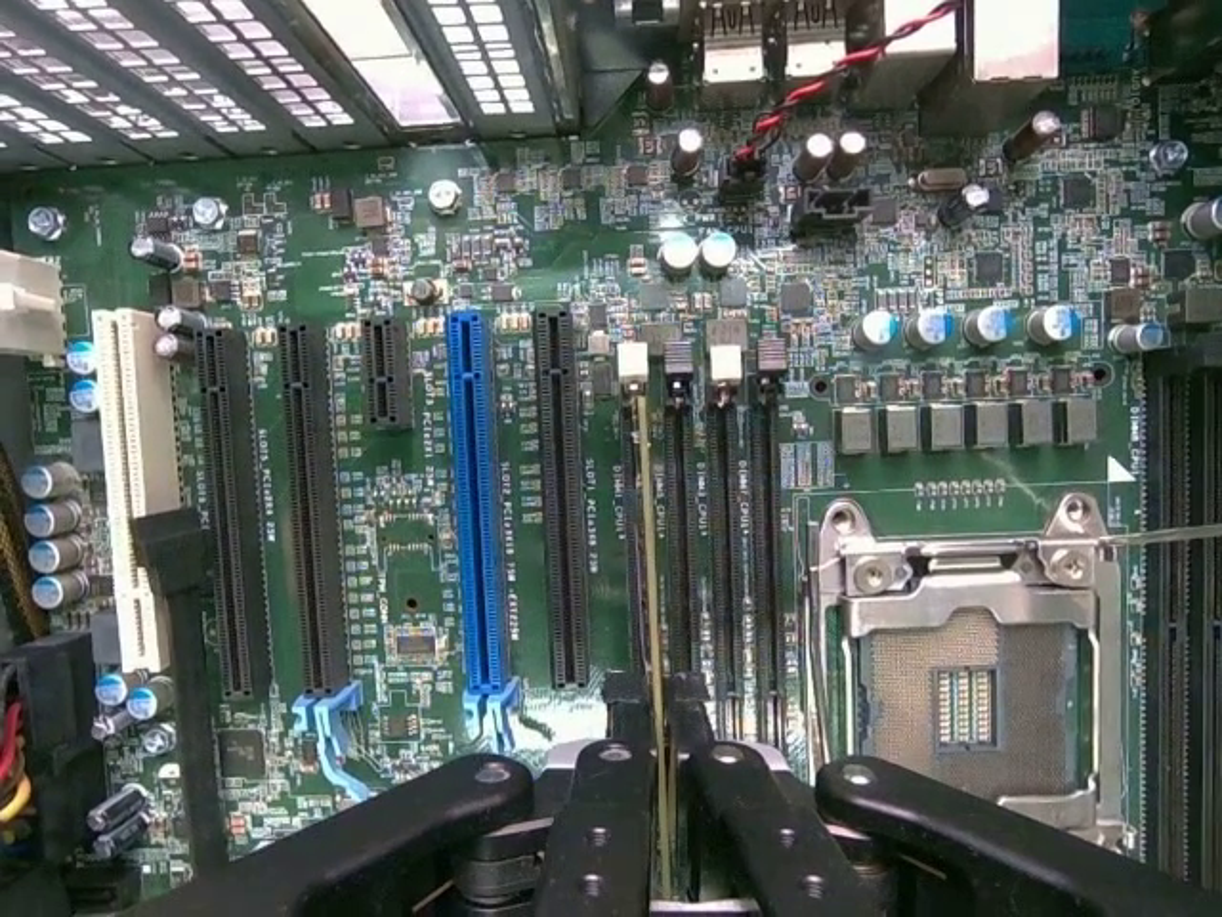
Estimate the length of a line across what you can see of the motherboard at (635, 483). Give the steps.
Physical span ≈ 26.1 cm
Opposite edges: (78, 506), (1144, 463)
Span in the image = √((1144 - 78)² + (506 - 463)²) = 1067 px
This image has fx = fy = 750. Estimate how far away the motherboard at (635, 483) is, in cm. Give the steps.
Distance = focal length × physical span / span in the image = 750 × 26.1 / 1067 = 18.3 cm
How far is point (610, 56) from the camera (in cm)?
16.9
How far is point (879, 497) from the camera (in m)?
0.180
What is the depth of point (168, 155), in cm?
17.9
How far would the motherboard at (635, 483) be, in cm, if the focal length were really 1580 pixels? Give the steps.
Distance = focal length × physical span / span in the image = 1580 × 26.1 / 1067 = 38.6 cm
